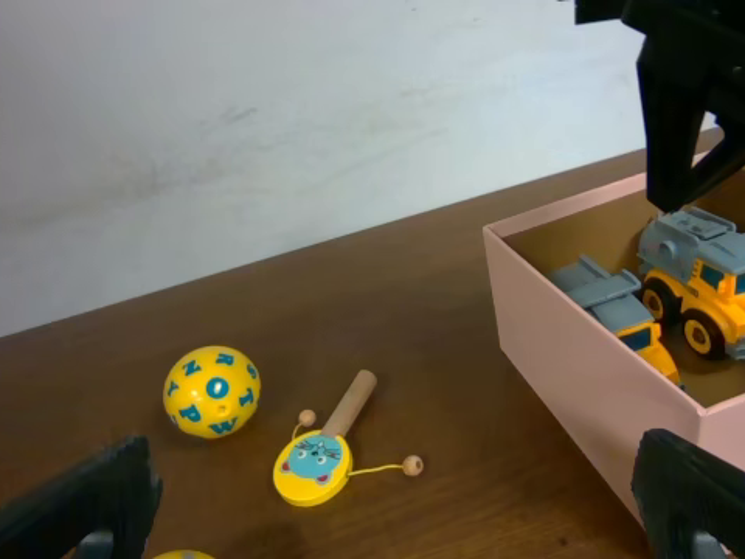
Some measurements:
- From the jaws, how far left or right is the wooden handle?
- Left: 3.0 cm
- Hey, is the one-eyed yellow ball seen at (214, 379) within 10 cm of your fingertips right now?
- No
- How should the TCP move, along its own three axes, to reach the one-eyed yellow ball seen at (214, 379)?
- Left: 12.2 cm, down: 13.2 cm, forward: 19.8 cm
